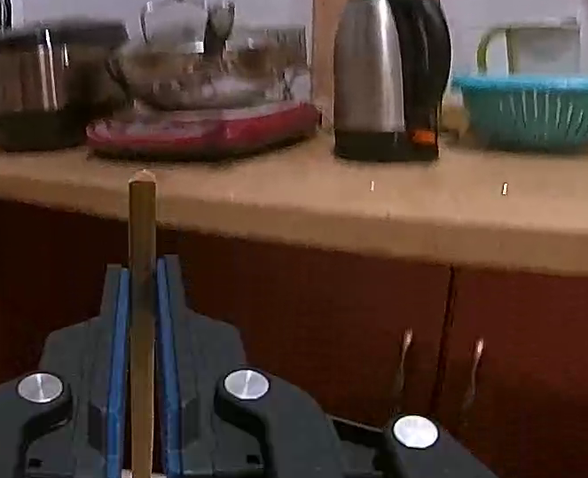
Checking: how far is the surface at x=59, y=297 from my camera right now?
29.4 in
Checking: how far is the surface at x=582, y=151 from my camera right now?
28.5 in
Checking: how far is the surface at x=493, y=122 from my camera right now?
28.9 in
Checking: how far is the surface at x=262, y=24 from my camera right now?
42.7 in
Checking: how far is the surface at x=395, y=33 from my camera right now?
25.7 in
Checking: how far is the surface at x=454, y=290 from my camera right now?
19.8 in
